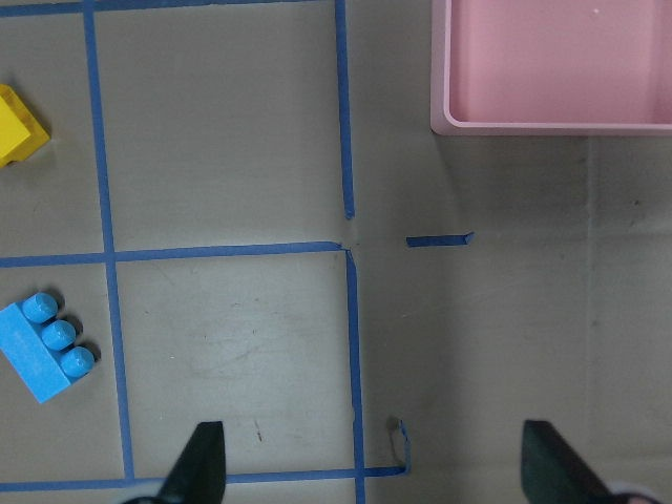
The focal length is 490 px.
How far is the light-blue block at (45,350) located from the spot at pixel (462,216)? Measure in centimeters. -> Approximately 42.3 centimetres.
